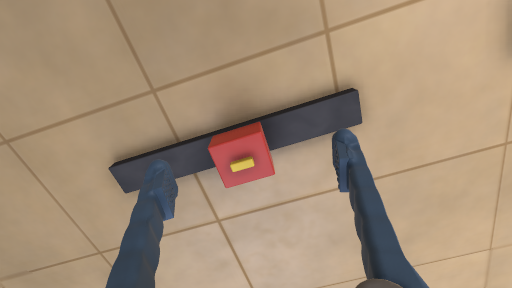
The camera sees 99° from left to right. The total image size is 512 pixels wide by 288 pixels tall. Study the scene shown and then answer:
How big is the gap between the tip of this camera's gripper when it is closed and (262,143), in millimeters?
59

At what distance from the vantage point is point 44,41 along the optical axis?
25.3 centimetres

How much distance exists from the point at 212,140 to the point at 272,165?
73 mm

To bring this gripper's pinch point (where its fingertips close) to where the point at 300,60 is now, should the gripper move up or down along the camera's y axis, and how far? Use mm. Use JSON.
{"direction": "up", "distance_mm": 114}

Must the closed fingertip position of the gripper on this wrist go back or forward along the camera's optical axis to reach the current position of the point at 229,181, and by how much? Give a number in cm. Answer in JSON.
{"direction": "forward", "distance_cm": 7.4}

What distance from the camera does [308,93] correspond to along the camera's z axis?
0.283m

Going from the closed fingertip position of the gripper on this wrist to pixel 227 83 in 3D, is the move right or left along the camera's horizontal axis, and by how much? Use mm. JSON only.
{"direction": "left", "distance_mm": 32}

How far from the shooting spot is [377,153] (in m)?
0.319

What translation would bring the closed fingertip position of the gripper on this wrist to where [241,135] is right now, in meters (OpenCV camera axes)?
(-0.012, -0.023, 0.058)

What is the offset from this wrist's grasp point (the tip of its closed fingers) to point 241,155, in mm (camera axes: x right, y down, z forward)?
(-12, -2, 61)

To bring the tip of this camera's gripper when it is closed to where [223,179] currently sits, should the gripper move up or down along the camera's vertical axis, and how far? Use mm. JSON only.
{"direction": "down", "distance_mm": 26}

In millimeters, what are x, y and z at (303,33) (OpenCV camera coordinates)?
(55, -127, 255)

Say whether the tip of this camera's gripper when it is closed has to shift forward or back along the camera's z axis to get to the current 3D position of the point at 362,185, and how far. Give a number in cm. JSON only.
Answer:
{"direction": "back", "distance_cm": 6.5}

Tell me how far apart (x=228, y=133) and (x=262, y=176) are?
0.062 meters

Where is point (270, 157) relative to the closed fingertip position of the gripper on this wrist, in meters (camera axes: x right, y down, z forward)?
(0.020, 0.001, 0.071)

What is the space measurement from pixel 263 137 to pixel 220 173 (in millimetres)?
63

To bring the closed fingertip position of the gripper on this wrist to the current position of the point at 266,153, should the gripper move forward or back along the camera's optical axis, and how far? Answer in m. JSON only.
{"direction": "forward", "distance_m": 0.061}

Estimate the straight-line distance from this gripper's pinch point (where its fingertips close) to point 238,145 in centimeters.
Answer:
6.0

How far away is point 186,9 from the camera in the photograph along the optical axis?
24.3 centimetres

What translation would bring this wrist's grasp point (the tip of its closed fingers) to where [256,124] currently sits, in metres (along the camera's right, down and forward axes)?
(0.004, -0.036, 0.075)
